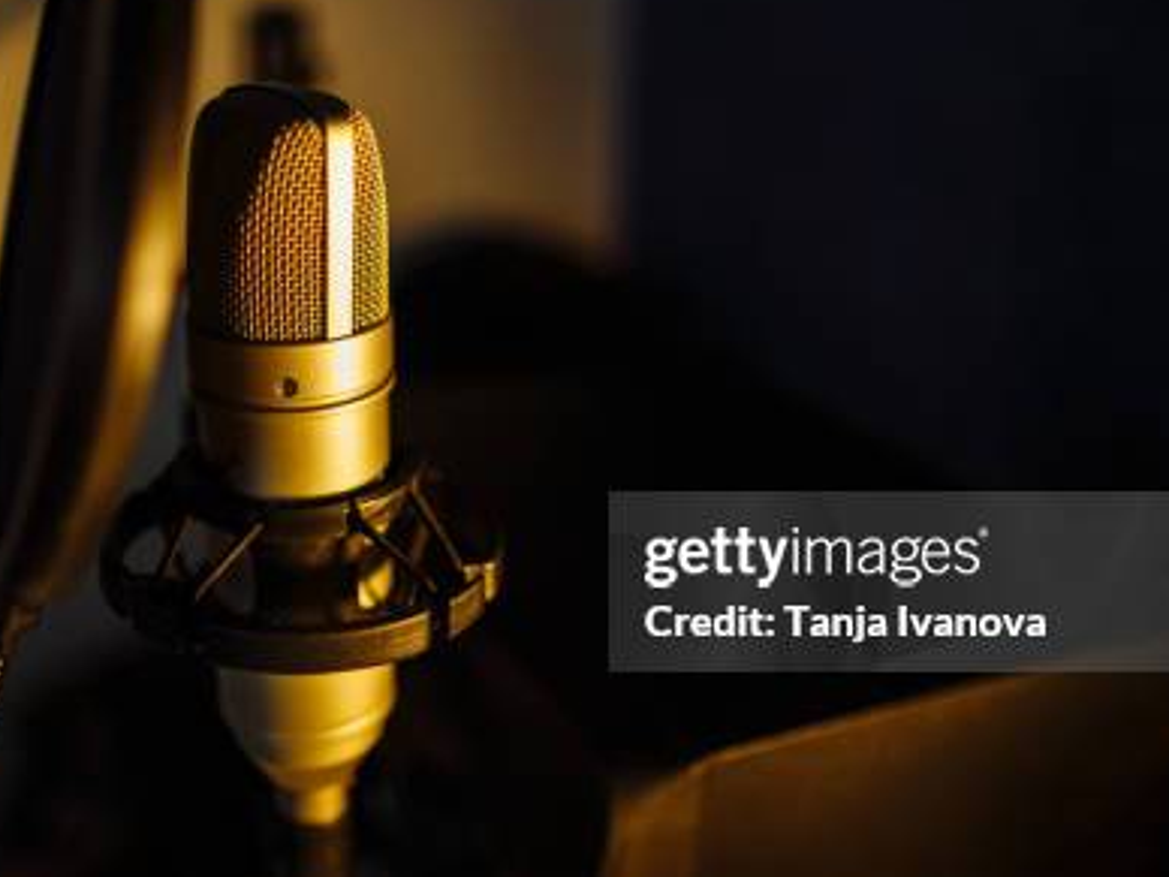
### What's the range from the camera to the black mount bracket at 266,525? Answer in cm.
about 33.3 centimetres

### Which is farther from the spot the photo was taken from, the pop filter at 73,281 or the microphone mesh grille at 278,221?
the microphone mesh grille

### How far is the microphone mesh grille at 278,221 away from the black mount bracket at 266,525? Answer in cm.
about 7.7 centimetres

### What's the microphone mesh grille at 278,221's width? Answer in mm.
about 49 millimetres

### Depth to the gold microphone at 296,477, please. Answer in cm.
about 33.6 centimetres

